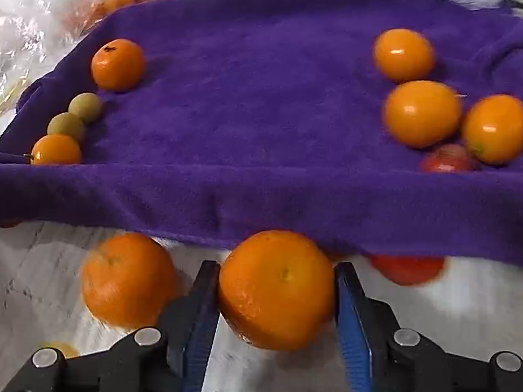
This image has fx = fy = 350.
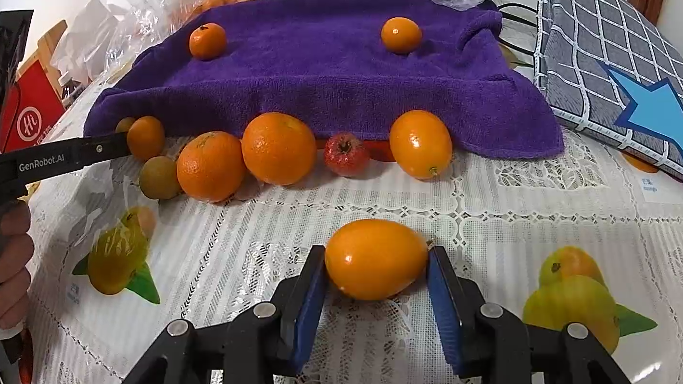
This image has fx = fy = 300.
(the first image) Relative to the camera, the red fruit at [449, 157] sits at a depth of 13 cm.
